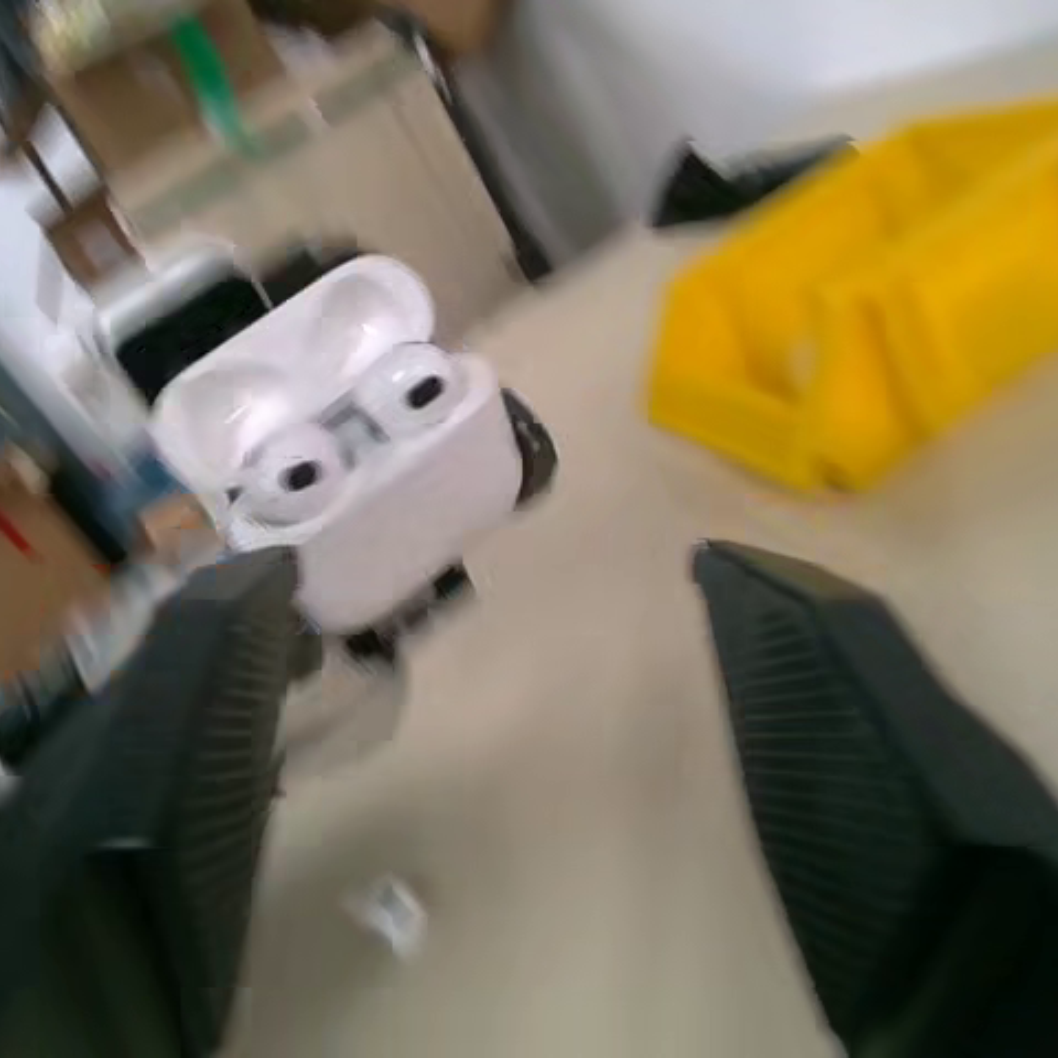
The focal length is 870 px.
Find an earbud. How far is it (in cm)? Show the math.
Pixel: (411, 386)
Edge pixels: (377, 423), (446, 354)
Size in the image = √((446 - 377)² + (423 - 354)²) = 98 px
Real size ≈ 1.9 cm
Depth = focal length · real size / size in the image = 870 · 1.9 / 98 = 16.9 cm
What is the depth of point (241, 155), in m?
0.940
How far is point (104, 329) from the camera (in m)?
0.245
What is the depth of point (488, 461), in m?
0.170
